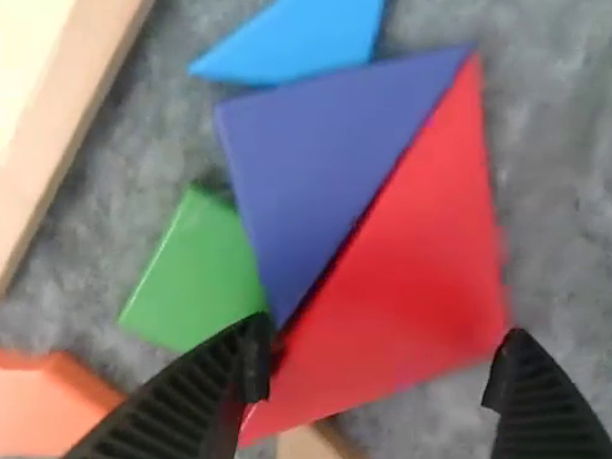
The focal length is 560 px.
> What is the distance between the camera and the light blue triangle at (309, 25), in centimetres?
10 centimetres
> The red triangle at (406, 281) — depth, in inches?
5 inches
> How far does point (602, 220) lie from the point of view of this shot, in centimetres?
13 centimetres
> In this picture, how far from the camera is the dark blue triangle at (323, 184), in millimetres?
110 millimetres
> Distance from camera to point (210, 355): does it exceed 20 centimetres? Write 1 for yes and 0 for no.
0
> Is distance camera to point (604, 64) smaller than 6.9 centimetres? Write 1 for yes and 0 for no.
0
